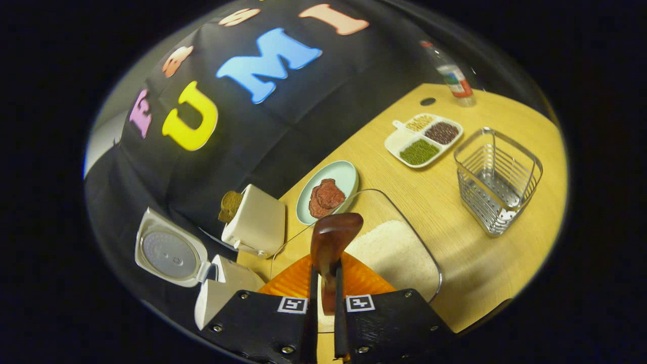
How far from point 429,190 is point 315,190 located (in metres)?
0.32

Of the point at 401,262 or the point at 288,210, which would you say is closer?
the point at 401,262

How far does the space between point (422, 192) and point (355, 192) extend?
0.506ft

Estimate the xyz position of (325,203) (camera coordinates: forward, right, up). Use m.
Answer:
(0.397, 0.001, -0.054)

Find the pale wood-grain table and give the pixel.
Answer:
(455, 273)

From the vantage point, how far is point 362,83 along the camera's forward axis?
521 millimetres

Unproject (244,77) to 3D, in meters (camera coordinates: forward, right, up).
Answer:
(0.476, -0.335, 0.509)

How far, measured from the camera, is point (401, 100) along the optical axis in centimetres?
49.0

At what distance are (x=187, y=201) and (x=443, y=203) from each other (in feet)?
3.86

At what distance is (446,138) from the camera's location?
0.785ft

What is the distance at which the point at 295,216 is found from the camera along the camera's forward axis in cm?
50.0

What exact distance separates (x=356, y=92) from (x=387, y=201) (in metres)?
0.53

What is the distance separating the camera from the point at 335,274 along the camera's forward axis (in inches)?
4.43

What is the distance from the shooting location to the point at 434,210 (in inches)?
8.05

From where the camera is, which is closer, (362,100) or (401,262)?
(401,262)

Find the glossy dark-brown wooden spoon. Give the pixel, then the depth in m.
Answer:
[330,240], 0.092 m

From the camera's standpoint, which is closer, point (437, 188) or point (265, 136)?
point (437, 188)

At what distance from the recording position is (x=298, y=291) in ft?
0.26

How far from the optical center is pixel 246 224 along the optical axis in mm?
368
